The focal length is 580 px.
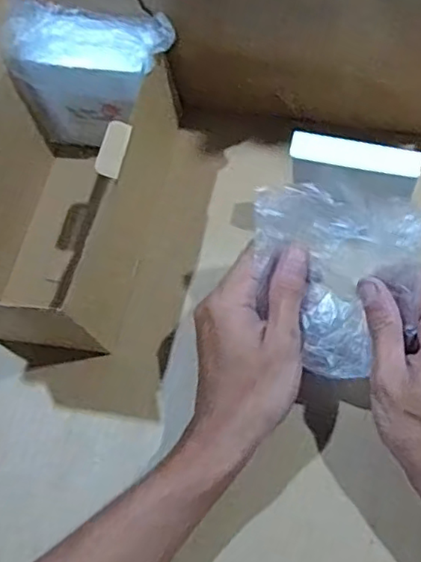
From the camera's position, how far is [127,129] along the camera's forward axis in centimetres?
38.4

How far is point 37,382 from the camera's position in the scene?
432 millimetres

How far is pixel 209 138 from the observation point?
509 mm

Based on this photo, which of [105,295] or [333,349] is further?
[105,295]

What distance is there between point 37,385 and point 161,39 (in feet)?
0.824

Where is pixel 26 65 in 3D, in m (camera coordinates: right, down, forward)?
(-0.120, -0.147, 0.425)

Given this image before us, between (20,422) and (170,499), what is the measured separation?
5.62 inches

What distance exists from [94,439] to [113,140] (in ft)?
0.649

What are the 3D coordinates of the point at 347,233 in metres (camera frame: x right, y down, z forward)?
(0.084, -0.029, 0.346)

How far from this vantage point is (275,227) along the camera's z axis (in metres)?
0.352

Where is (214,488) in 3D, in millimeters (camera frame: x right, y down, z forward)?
(5, 117, 339)

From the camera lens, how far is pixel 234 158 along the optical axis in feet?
1.566

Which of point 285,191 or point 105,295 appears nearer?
point 285,191

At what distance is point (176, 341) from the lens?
0.427 metres

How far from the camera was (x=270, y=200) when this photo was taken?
1.129ft

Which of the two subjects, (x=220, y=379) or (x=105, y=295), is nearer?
(x=220, y=379)

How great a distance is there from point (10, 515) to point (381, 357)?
0.850ft

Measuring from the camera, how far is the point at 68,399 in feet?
1.399

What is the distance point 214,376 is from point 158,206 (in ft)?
0.578

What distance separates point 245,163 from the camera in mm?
478

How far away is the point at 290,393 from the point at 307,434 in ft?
0.198
